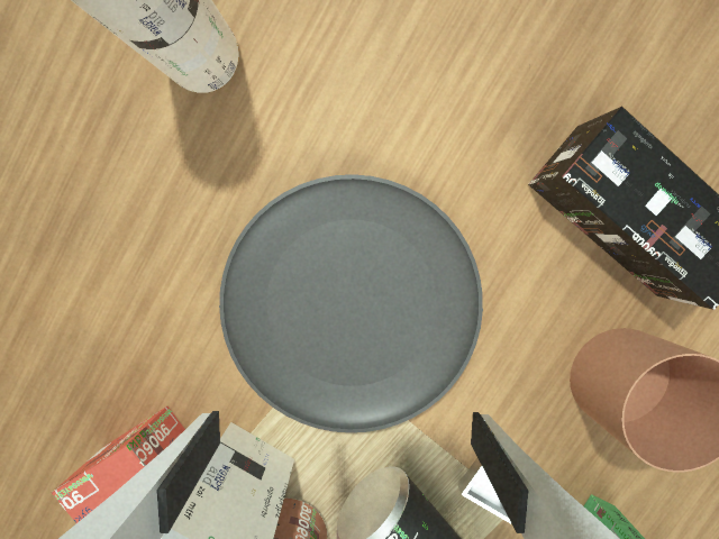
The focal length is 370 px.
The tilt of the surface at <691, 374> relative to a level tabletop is 90 degrees.
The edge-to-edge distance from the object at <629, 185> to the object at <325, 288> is 6.3 centimetres.
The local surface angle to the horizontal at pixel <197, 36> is 90 degrees.
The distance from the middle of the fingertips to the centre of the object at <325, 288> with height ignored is 0.3 centimetres.
